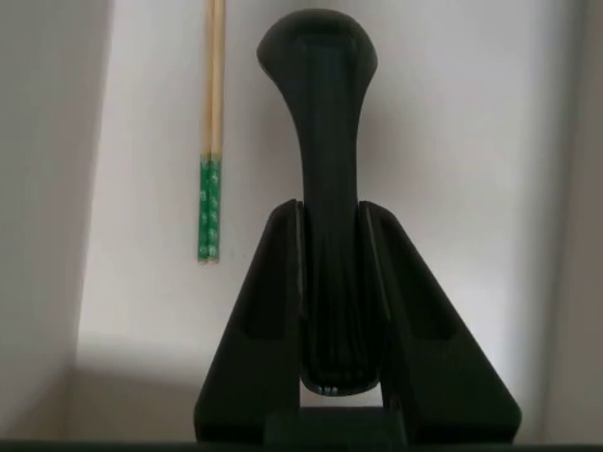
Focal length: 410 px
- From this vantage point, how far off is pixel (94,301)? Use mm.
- About 305mm.
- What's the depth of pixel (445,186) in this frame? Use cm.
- 27.2cm from the camera.
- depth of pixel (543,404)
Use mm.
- 239mm from the camera.
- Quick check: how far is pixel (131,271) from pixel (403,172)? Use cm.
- Straight line: 20.9cm.
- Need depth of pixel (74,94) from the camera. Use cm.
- It's about 28.0cm away.
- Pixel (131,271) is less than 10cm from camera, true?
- No.
